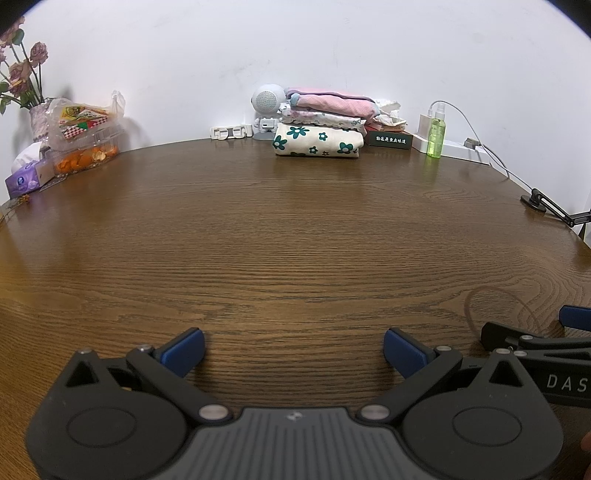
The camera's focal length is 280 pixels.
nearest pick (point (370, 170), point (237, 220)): Point (237, 220).
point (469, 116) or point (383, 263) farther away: Point (469, 116).
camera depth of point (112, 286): 0.196 metres.
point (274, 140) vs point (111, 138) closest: Point (274, 140).
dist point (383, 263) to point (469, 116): 0.644 metres.
